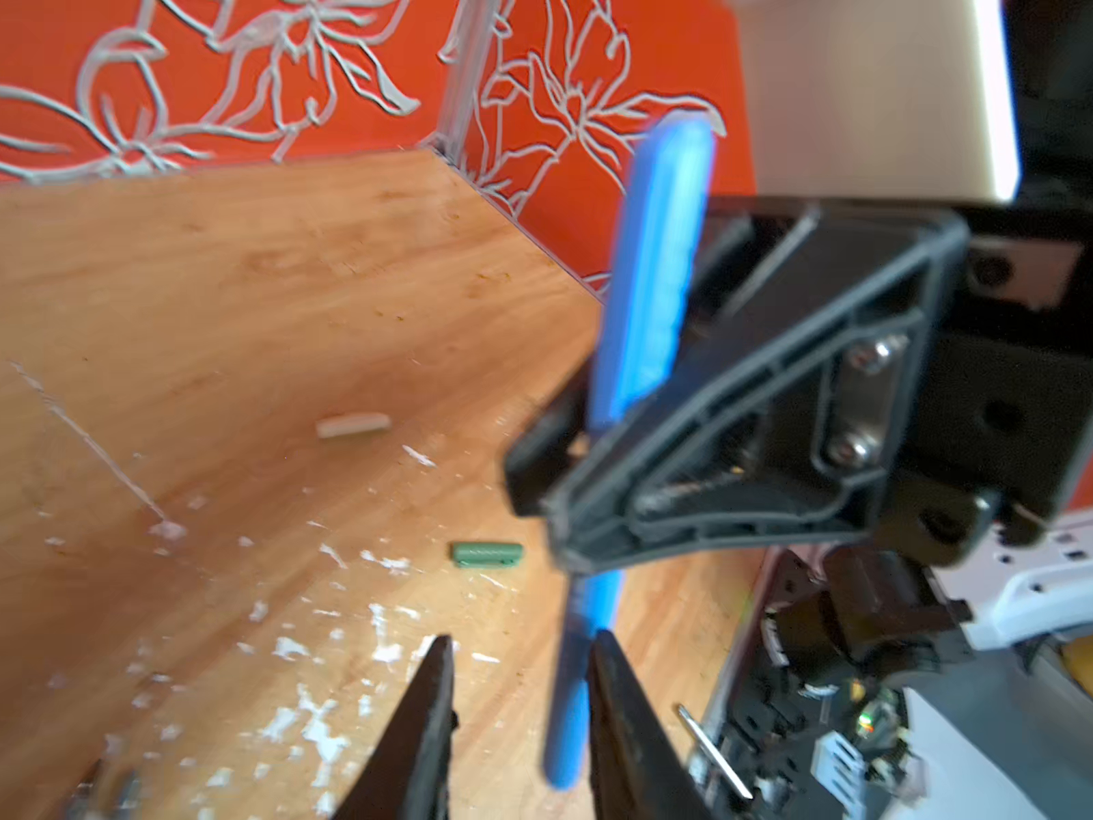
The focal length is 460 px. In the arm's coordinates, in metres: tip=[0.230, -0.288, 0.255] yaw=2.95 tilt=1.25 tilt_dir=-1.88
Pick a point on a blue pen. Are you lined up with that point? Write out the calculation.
Blue pen: at (568, 702)
Spot straight below the gripper: (364, 794)
Error right in the picture ≈ 0.019 m
Error up in the picture ≈ -0.003 m
Picture right, in the arm's axes = (cos(yaw), sin(yaw)) = (cos(2.95), sin(2.95)) = (-0.982, 0.190)
Picture up, in the arm's axes = (-sin(yaw), cos(yaw)) = (-0.190, -0.982)
Move = error right × picture right + error up × picture up = 0.019 × (-0.982, 0.190) + (-0.003) × (-0.190, -0.982) = (-0.018, 0.007) m
Goal = tip + move = (0.230, -0.288) + (-0.018, 0.007) = (0.212, -0.281) m
Length of the move = √((-0.018)² + 0.007²) = 0.019 m
Lined up (within 0.02 m)? 0.019 < 0.02, so yes
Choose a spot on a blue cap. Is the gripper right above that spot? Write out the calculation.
Blue cap: at (655, 270)
Spot straight below the gripper: (364, 794)
Error right in the picture ≈ 0.000 m
Error up in the picture ≈ 0.035 m
Picture right, in the arm's axes = (cos(yaw), sin(yaw)) = (cos(2.95), sin(2.95)) = (-0.982, 0.190)
Picture up, in the arm's axes = (-sin(yaw), cos(yaw)) = (-0.190, -0.982)
Move = error right × picture right + error up × picture up = 0.000 × (-0.982, 0.190) + 0.035 × (-0.190, -0.982) = (-0.007, -0.034) m
Goal = tip + move = (0.230, -0.288) + (-0.007, -0.034) = (0.223, -0.322) m
Length of the move = √((-0.007)² + (-0.034)²) = 0.035 m
Lined up (within 0.02 m)? 0.035 ≥ 0.02, so no
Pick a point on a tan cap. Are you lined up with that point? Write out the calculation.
Tan cap: at (353, 426)
Spot straight below the gripper: (364, 794)
Error right in the picture ≈ -0.057 m
Error up in the picture ≈ 0.221 m
Picture right, in the arm's axes = (cos(yaw), sin(yaw)) = (cos(2.95), sin(2.95)) = (-0.982, 0.190)
Picture up, in the arm's axes = (-sin(yaw), cos(yaw)) = (-0.190, -0.982)
Move = error right × picture right + error up × picture up = -0.057 × (-0.982, 0.190) + 0.221 × (-0.190, -0.982) = (0.014, -0.228) m
Goal = tip + move = (0.230, -0.288) + (0.014, -0.228) = (0.244, -0.516) m
Length of the move = √(0.014² + (-0.228)²) = 0.228 m
Lined up (within 0.02 m)? 0.228 ≥ 0.02, so no
